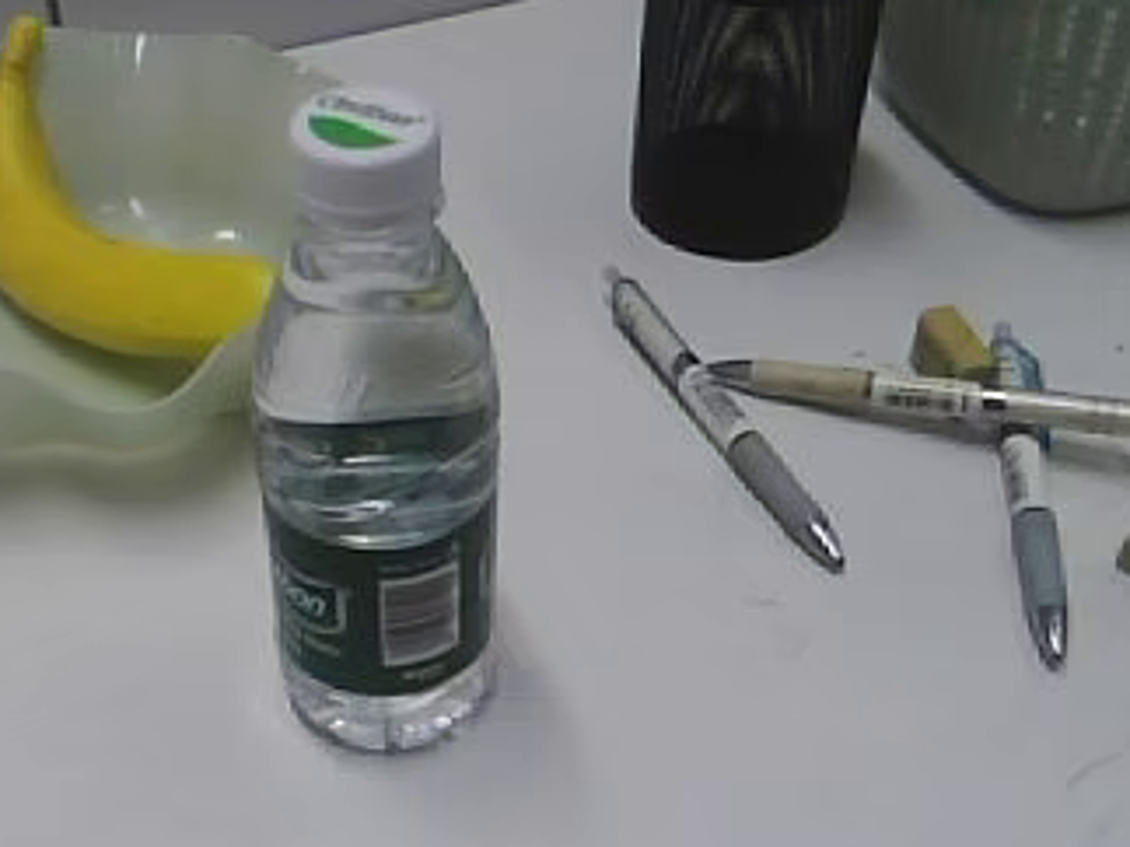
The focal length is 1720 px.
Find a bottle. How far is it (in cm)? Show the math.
Pixel: (376, 365)
Endpoints: (255, 427), (499, 412)
Size in pixels = √((499 − 255)² + (427 − 412)²) = 244 px
Actual size ≈ 5.6 cm
Distance = focal length × actual size ÷ size in pixels = 1720 × 5.6 ÷ 244 = 39.5 cm
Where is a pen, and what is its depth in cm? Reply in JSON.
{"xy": [711, 407], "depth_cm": 53.2}
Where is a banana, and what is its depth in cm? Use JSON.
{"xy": [120, 295], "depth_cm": 54.0}
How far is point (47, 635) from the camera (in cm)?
48.7
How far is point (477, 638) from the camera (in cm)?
43.8
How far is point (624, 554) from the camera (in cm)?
50.2
